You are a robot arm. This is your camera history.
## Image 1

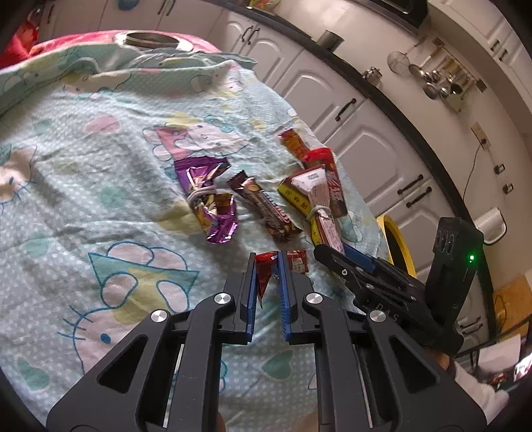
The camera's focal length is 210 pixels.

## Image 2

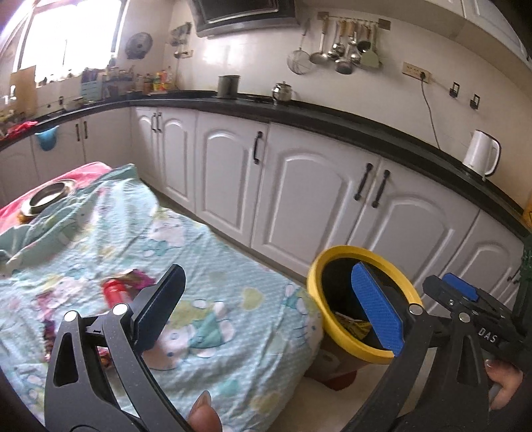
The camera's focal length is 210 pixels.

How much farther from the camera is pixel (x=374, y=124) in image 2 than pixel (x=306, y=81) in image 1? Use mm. 140
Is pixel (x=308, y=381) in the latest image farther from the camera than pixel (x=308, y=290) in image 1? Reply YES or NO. YES
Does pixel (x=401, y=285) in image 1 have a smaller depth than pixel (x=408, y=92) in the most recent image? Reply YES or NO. YES
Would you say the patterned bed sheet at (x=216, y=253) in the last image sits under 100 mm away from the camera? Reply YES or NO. NO
